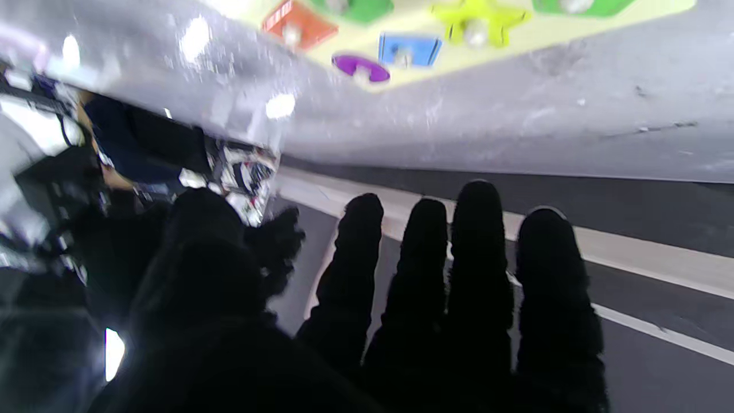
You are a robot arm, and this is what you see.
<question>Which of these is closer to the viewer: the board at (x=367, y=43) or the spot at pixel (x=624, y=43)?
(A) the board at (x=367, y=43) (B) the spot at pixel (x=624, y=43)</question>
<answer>(B) the spot at pixel (x=624, y=43)</answer>
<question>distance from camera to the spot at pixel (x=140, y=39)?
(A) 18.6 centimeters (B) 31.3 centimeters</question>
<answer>(B) 31.3 centimeters</answer>
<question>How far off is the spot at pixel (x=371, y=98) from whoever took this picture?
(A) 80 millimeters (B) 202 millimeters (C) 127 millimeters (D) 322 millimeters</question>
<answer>(D) 322 millimeters</answer>
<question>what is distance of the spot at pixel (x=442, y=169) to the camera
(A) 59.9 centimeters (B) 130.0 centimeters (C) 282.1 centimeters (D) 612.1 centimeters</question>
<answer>(A) 59.9 centimeters</answer>
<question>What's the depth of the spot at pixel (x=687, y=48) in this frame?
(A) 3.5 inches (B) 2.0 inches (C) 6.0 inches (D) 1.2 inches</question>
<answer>(C) 6.0 inches</answer>
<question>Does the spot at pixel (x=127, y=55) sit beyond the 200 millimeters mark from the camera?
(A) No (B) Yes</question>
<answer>(B) Yes</answer>
